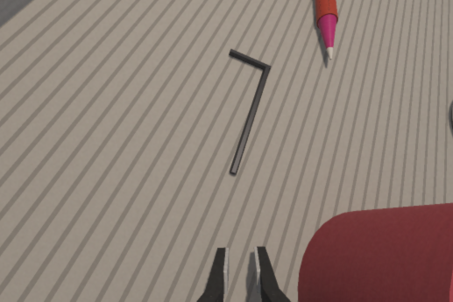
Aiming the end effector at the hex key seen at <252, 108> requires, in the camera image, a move up.
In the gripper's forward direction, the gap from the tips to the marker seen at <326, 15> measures 3 inches.
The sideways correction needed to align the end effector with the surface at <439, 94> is 7 inches to the right.
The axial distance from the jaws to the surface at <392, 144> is 2 inches.
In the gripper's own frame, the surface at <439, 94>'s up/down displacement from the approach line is 4 inches up.
